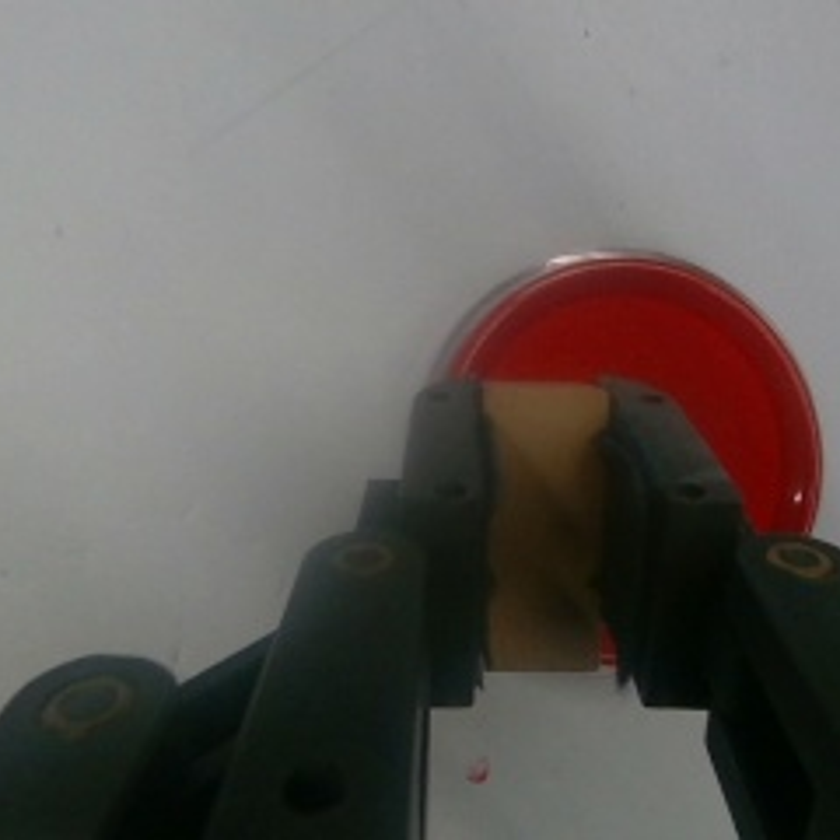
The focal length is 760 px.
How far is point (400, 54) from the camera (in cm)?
15.4
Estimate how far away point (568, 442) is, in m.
0.101
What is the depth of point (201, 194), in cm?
14.6
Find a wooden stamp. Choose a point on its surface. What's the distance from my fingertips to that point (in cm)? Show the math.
Where the fingertips would meet: pixel (534, 464), depth ≈ 11.2 cm
Wooden stamp: pixel (540, 526), depth ≈ 10.1 cm
Ahead = object depth - fingertip depth = 10.1 - 11.2 = -1.1 cm
Right of the fingertips ≈ 0.0 cm
Down from the fingertips ≈ 0.8 cm
Total distance = √(ahead² + right² + down²) = √((-1.1)² + 0.0² + 0.8²) = 1.4 cm
